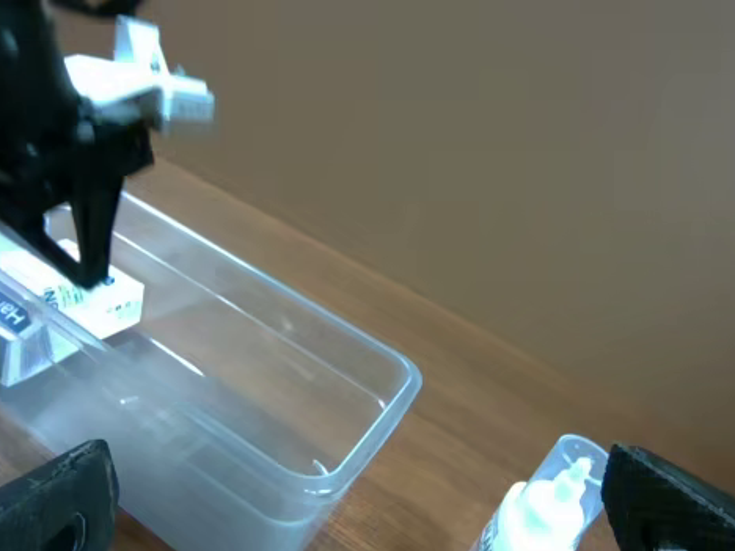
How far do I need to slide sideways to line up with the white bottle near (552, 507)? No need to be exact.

8 cm right, more or less.

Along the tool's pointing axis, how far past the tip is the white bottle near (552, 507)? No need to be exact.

Estimated 9 cm.

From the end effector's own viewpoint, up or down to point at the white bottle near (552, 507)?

Head down to aim at the white bottle near (552, 507).

